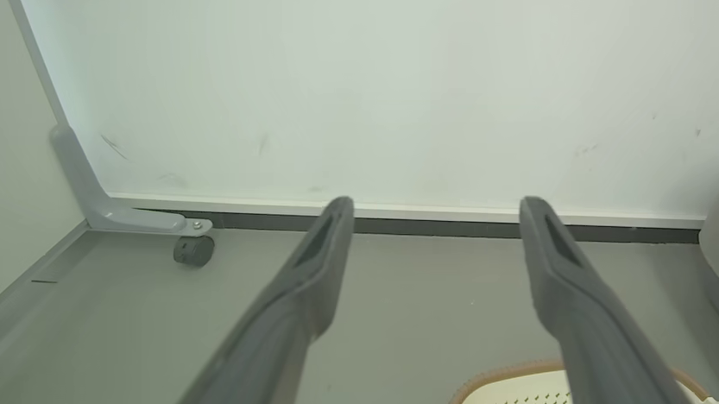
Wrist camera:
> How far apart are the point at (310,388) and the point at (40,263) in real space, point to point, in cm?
around 45.2 cm
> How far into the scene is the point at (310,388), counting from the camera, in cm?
around 59.8 cm
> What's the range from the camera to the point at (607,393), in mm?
around 59 mm
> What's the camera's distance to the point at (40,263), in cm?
around 69.8 cm
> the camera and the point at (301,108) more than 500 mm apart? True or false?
true
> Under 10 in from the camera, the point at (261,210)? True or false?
false
